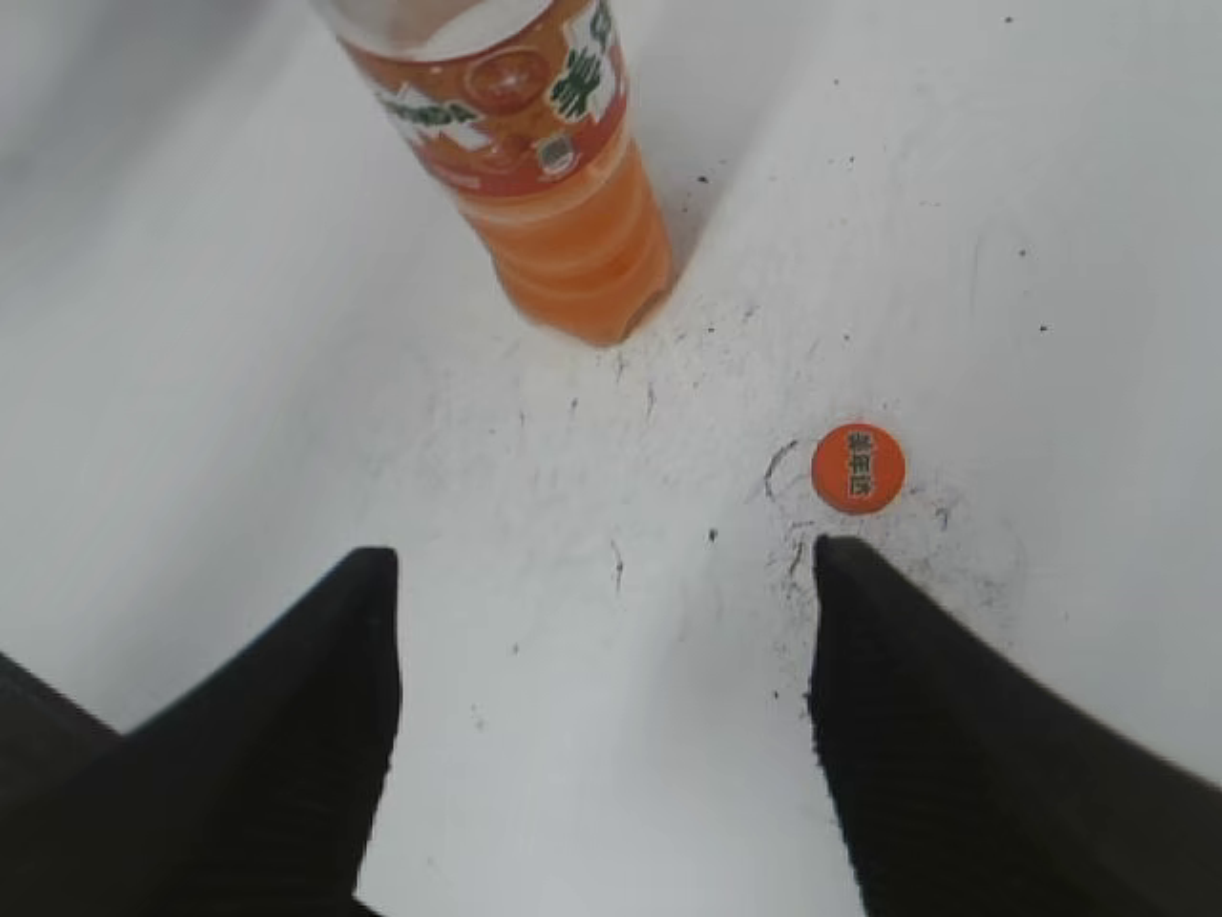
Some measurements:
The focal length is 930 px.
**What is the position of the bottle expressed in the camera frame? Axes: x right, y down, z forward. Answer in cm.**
[-2.3, -6.9, 19.7]

